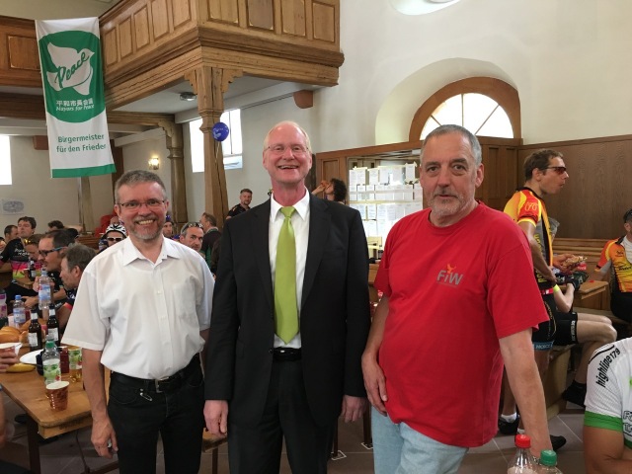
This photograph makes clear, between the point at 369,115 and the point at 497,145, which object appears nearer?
the point at 497,145

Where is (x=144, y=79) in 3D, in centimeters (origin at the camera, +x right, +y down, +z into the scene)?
(-285, -262, 812)

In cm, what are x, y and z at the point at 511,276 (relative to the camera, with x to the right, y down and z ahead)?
(57, 12, 143)

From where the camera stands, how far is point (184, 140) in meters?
12.5

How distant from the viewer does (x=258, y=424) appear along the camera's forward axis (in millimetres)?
1812

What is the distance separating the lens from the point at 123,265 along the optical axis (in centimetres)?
196

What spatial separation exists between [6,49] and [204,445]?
8.80 m

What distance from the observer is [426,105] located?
26.7 feet

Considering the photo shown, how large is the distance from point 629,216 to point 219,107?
5234mm

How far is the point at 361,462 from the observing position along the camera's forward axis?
323cm

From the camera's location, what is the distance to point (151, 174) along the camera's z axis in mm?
2057

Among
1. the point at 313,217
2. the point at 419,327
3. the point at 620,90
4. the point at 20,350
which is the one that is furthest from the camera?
the point at 620,90

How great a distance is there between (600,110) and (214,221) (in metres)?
4.95

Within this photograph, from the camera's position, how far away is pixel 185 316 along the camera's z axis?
2021mm

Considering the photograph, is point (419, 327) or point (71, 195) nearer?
point (419, 327)

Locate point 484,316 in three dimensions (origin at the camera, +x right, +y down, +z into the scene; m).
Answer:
(0.52, 0.24, 1.50)

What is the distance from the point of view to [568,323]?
344cm

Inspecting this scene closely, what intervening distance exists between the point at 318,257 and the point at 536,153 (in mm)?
2319

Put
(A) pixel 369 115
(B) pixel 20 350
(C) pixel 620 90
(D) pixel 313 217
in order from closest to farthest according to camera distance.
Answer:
(D) pixel 313 217
(B) pixel 20 350
(C) pixel 620 90
(A) pixel 369 115

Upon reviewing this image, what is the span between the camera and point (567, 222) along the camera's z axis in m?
6.26

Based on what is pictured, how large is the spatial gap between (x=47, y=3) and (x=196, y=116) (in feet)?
14.4

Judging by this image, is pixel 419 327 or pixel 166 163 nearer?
pixel 419 327

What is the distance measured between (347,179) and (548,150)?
4540 millimetres
